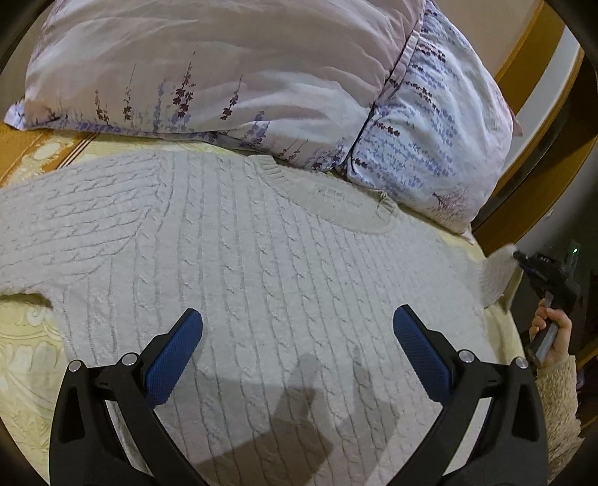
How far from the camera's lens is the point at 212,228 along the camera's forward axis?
0.536 feet

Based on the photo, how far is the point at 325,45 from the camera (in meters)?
0.176

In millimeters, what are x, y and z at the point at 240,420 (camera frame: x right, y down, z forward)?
(-31, 95, 93)

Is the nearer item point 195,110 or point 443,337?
point 443,337

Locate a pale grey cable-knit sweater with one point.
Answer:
[269,269]

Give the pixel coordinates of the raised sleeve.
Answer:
(497,277)

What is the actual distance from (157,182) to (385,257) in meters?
0.241

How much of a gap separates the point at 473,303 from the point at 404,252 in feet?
0.596

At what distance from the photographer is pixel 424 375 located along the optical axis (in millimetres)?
71

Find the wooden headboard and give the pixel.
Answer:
(531,67)

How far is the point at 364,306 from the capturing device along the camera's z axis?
0.187m

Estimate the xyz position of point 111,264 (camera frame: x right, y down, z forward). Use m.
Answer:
(-0.115, 0.014, 0.107)

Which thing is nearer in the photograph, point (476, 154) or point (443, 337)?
point (443, 337)

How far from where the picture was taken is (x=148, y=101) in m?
0.162

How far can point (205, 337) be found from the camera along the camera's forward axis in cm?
11.5

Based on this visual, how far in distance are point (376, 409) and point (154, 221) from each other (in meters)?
0.210

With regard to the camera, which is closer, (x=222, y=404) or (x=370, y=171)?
(x=222, y=404)

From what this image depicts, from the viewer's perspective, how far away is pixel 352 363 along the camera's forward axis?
0.477 feet

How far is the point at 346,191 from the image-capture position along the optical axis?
30.2 cm

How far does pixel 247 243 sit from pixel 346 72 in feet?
0.750
